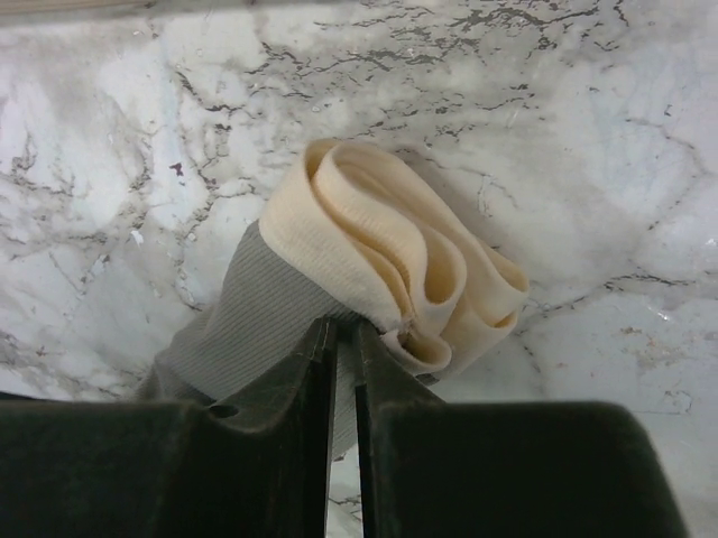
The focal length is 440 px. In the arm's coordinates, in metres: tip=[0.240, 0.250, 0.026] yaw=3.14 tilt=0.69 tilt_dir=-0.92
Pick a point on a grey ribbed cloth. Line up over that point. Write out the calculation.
Grey ribbed cloth: pixel (270, 303)
Where the gripper would land: (345, 329)
Error right in the image ≈ -0.025 m
Error up in the image ≈ 0.008 m
Image right, in the arm's axes = (cos(yaw), sin(yaw)) = (cos(3.14), sin(3.14)) = (-1.000, 0.002)
Image up, in the arm's axes = (-sin(yaw), cos(yaw)) = (-0.002, -1.000)
Move = error right × image right + error up × image up = -0.025 × (-1.000, 0.002) + 0.008 × (-0.002, -1.000) = (0.025, -0.008) m
Target = tip + move = (0.240, 0.250) + (0.025, -0.008) = (0.265, 0.242) m
Distance to move = √(0.025² + (-0.008)²) = 0.026 m
Lined up already (within 0.02 m)? 0.026 ≥ 0.02, so no
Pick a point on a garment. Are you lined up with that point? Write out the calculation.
Garment: pixel (352, 240)
Where the gripper would land: (345, 329)
Error right in the image ≈ 0.009 m
Error up in the image ≈ 0.034 m
Image right, in the arm's axes = (cos(yaw), sin(yaw)) = (cos(3.14), sin(3.14)) = (-1.000, 0.002)
Image up, in the arm's axes = (-sin(yaw), cos(yaw)) = (-0.002, -1.000)
Move = error right × image right + error up × image up = 0.009 × (-1.000, 0.002) + 0.034 × (-0.002, -1.000) = (-0.009, -0.034) m
Target = tip + move = (0.240, 0.250) + (-0.009, -0.034) = (0.231, 0.216) m
Distance to move = √((-0.009)² + (-0.034)²) = 0.035 m
Lined up (within 0.02 m)? 0.035 ≥ 0.02, so no
